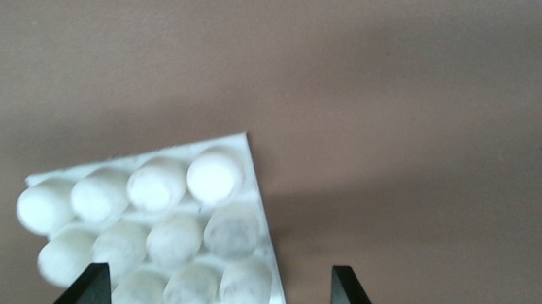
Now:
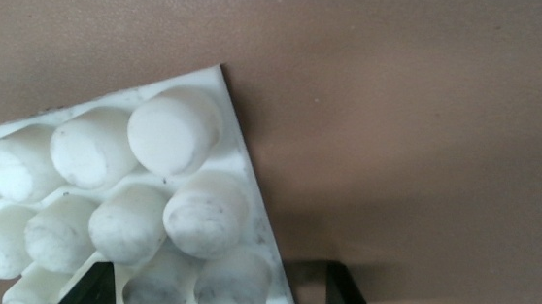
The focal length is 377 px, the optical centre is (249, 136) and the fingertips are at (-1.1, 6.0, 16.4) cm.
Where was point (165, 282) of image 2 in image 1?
[198, 282]
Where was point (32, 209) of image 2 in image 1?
[91, 230]
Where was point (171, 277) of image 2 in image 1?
[202, 278]
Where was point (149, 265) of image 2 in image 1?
[187, 269]
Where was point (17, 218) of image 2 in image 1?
[82, 236]
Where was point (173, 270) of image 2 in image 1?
[203, 273]
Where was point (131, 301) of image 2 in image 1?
[172, 298]
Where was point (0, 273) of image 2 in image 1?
[66, 280]
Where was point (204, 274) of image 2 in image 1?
[228, 274]
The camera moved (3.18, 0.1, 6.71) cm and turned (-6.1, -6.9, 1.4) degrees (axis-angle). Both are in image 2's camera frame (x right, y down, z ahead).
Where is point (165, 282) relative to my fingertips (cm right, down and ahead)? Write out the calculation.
Match in image 1: (198, 282)
Lens distortion: small
Without the rotation = (198, 282) rotated by (6.1, 6.9, -1.4) degrees = (248, 237)
Shift in x = 248 − 165 = 83 px
Pixels from centre = 248 − 249 = -1 px
Depth = (focal length × move right − pixels from centre × move ahead) ÷ shift = (377 × 3.18 − (-1) × 6.71) ÷ 83 = (1198.86 − (-6.71)) ÷ 83 = 1205.57 ÷ 83 = 14.5 cm
Right of the camera = (x − centre x) × depth ÷ focal length = (165 − 249) × 14.5 ÷ 377 = -3.2 cm
Down from the camera = (y − centre y) × depth ÷ focal length = (282 − 136) × 14.5 ÷ 377 = 5.6 cm
Offset = (right, down, depth) − fingertips = (-3.2, 5.6, 14.5) − (-1.1, 6.0, 16.4) = (-2.1, -0.4, -1.9) cm
Between the fingers? maybe
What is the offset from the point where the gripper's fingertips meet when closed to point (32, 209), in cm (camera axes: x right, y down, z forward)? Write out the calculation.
Match in image 1: (91, 230)
Lens distortion: small
Without the rotation = (91, 230) rotated by (6.1, 6.9, -1.4) degrees = (146, 188)
Shift in x = 146 − 32 = 114 px
Pixels from centre = 146 − 249 = -103 px
Depth = (focal length × move right − pixels from centre × move ahead) ÷ shift = (377 × 3.18 − (-103) × 6.71) ÷ 114 = (1198.86 − (-691.13)) ÷ 114 = 1889.99 ÷ 114 = 16.6 cm
Right of the camera = (x − centre x) × depth ÷ focal length = (32 − 249) × 16.6 ÷ 377 = -9.6 cm
Down from the camera = (y − centre y) × depth ÷ focal length = (209 − 136) × 16.6 ÷ 377 = 3.2 cm
Offset = (right, down, depth) − fingertips = (-9.6, 3.2, 16.6) − (-1.1, 6.0, 16.4) = (-8.5, -2.8, 0.2) cm
Between the fingers? no
